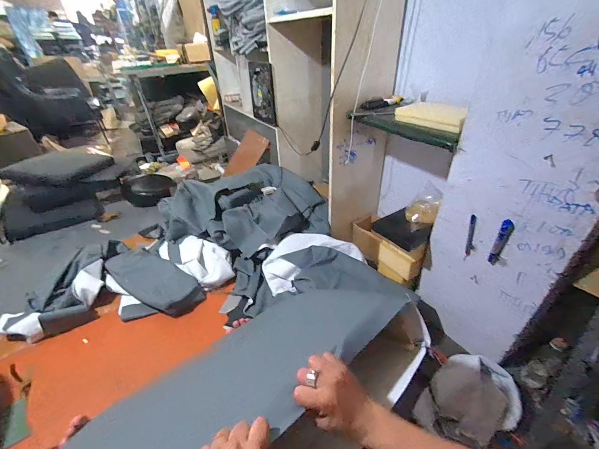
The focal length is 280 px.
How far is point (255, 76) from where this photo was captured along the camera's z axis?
1.39 metres

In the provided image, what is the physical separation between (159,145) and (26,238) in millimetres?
1035

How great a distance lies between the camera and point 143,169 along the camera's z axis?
208.4 cm

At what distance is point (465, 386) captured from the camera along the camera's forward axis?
2.418 feet

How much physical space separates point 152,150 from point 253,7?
145.5cm

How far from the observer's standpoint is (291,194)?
129.3 cm

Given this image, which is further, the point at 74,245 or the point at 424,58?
the point at 74,245

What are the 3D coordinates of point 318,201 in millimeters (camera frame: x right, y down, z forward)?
(88, -108, 1264)

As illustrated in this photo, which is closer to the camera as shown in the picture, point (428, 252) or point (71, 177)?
point (428, 252)

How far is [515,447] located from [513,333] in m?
0.26

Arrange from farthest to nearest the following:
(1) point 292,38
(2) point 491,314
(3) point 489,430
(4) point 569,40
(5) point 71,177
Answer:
(5) point 71,177
(1) point 292,38
(2) point 491,314
(3) point 489,430
(4) point 569,40

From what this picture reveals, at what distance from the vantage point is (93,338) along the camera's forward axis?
100.3 cm

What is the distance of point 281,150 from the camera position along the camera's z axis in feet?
4.83

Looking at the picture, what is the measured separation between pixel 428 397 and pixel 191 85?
7.851ft

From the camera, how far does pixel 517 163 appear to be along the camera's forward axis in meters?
0.61

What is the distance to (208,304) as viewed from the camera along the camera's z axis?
1.14 meters

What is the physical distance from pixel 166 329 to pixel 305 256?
612 mm

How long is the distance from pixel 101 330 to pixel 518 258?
1365 millimetres

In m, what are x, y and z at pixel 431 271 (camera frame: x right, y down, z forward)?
(0.438, 0.157, 0.913)

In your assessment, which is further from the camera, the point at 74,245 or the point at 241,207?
the point at 74,245

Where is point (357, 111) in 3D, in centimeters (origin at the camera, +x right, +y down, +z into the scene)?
(20.9, -40.6, 98.6)

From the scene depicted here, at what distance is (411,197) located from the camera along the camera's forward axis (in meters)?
1.08

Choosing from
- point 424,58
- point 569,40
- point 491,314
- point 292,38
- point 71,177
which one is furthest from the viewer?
point 71,177
